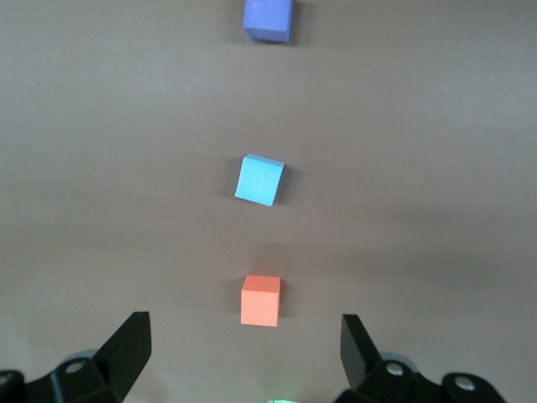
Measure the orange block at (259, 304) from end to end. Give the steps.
True span ≈ 8.3 cm
Edge pixels: (258, 325), (262, 275)
Apparent span = √((262 − 258)² + (325 − 275)²) = 50 px
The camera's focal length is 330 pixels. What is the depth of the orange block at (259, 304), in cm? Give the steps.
Distance from the camera = focal length × true span / apparent span = 330 × 8.3 / 50 = 54.8 cm
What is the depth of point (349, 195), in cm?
53.8
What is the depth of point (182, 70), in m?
0.514
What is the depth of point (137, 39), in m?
0.509
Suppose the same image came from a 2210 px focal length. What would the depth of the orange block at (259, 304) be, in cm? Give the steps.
Distance from the camera = focal length × true span / apparent span = 2210 × 8.3 / 50 = 366.9 cm
